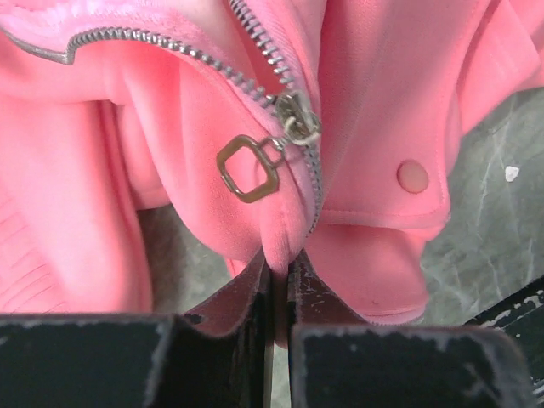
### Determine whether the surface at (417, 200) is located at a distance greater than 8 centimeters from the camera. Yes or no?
yes

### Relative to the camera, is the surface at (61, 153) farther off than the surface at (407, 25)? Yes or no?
yes

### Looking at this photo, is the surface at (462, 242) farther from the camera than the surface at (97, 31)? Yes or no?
yes

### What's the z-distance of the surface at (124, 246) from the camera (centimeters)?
about 25.0 centimeters

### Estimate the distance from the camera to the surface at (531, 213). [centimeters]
about 23.1 centimeters

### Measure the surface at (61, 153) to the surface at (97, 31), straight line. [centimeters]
about 15.4 centimeters

